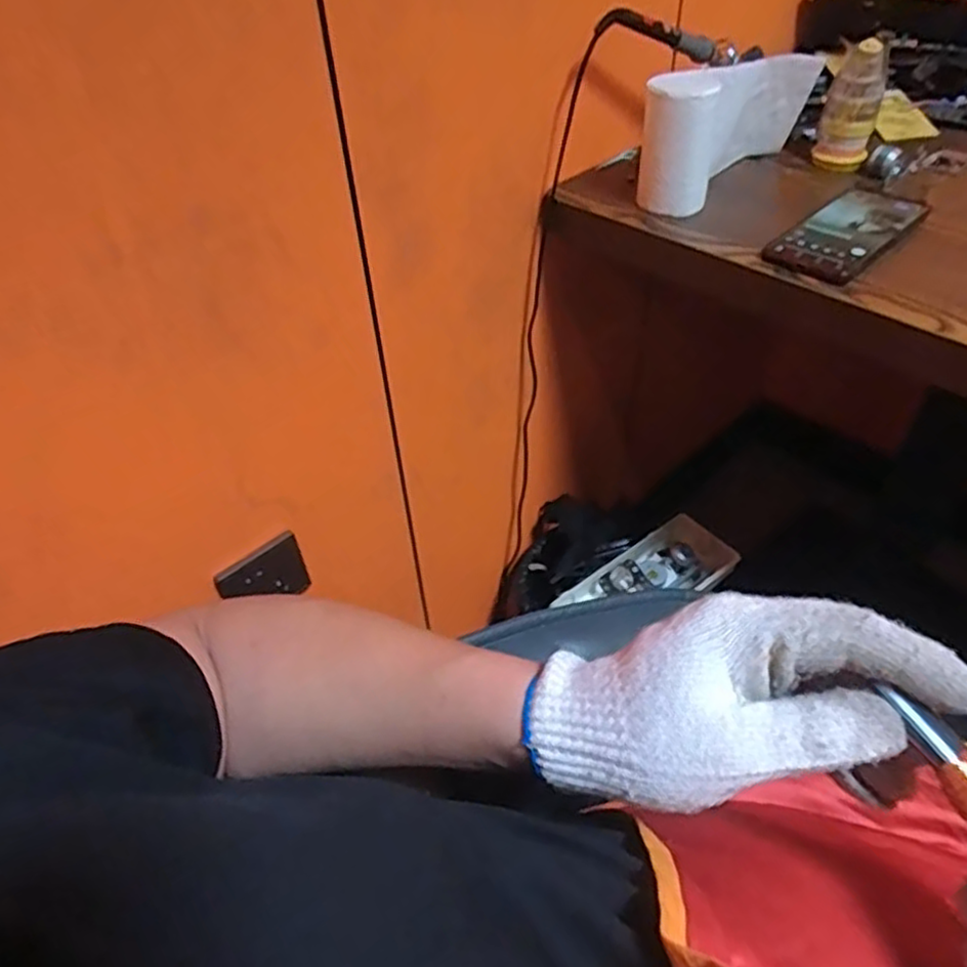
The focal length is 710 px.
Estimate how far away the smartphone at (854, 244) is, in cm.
59.5
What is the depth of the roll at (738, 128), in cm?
65.4
